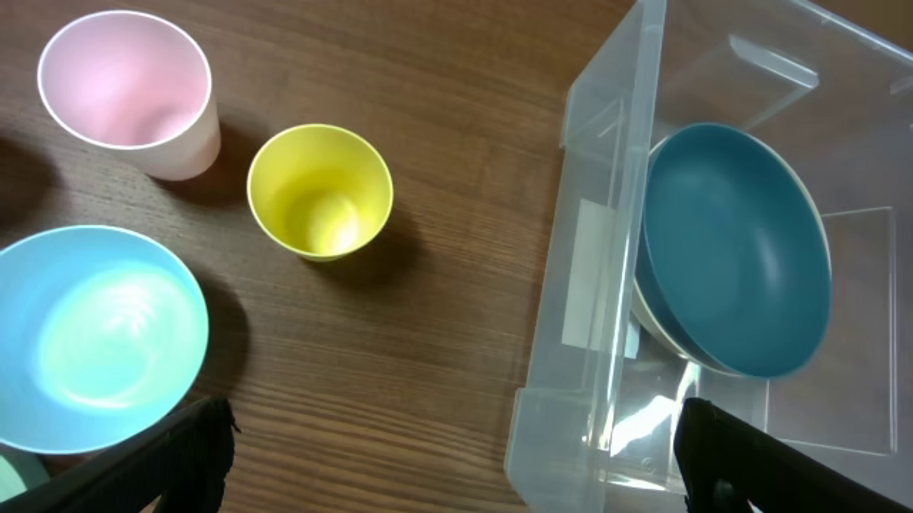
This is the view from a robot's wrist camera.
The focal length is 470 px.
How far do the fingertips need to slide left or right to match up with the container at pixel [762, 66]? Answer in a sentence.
Measured sideways from the fingers, the position of the container at pixel [762, 66] is 0.203 m right.

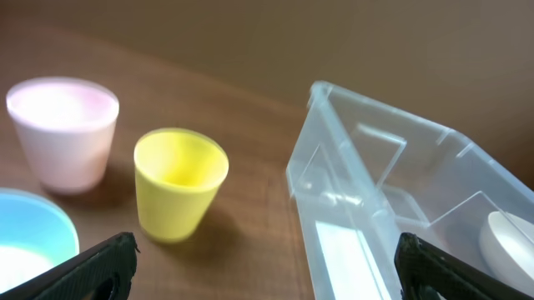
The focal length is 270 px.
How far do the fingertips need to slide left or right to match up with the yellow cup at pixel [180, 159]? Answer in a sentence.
Measured sideways from the fingers, the position of the yellow cup at pixel [180, 159] is 0.085 m left.

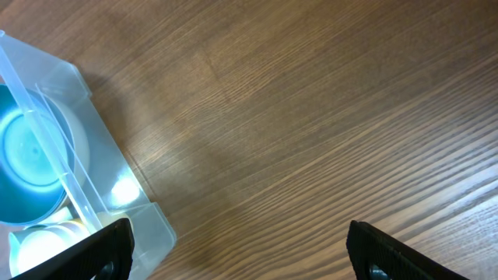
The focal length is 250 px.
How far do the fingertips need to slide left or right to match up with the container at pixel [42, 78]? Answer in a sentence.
Measured sideways from the fingers, the position of the container at pixel [42, 78] is 0.265 m left.

